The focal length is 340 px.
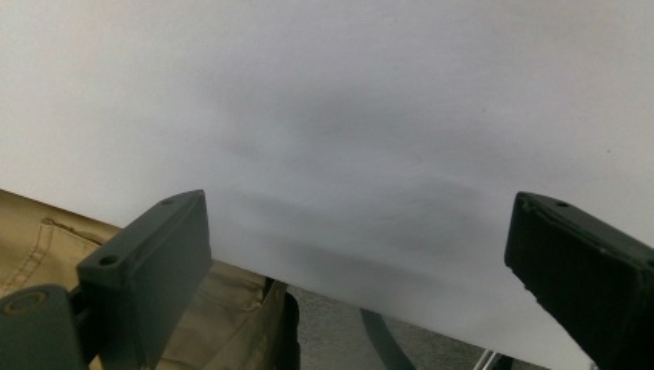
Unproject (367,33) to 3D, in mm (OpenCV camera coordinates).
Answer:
(14, -50, 110)

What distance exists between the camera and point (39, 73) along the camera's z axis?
0.377 feet

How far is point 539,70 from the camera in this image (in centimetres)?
11.3

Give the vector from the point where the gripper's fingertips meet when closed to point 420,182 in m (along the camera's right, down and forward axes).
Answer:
(0.027, -0.007, 0.015)

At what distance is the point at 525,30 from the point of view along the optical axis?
0.357ft

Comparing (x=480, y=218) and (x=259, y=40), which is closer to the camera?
(x=259, y=40)

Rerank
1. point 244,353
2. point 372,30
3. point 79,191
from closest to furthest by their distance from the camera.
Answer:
point 372,30 < point 79,191 < point 244,353

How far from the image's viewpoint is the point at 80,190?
0.130 m

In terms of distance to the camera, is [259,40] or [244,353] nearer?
[259,40]

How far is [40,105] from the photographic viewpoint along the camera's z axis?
0.390 ft

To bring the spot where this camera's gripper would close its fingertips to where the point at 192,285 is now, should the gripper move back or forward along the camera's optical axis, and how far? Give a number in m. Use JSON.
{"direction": "back", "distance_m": 0.032}

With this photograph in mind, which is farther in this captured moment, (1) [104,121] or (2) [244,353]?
(2) [244,353]

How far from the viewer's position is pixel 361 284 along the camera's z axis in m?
0.144

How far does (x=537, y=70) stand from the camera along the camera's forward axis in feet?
0.371

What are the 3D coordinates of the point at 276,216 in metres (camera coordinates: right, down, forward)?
(-0.020, 0.013, 0.133)

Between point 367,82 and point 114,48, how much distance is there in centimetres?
8.6

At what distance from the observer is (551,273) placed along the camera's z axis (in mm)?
78

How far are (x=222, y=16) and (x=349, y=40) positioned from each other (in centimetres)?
4.2

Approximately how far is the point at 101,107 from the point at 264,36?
6.4 cm

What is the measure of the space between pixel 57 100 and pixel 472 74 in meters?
0.146

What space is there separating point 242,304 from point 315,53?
0.164 meters

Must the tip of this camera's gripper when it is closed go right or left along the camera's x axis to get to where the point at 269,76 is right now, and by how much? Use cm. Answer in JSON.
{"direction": "left", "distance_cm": 2.8}

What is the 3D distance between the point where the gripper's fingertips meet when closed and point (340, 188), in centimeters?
1.7

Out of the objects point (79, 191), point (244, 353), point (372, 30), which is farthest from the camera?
point (244, 353)

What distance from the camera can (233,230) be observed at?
0.445 ft

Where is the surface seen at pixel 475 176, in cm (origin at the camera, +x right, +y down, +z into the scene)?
(5.7, -0.3, 12.7)

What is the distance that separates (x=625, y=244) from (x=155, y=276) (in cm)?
9.2
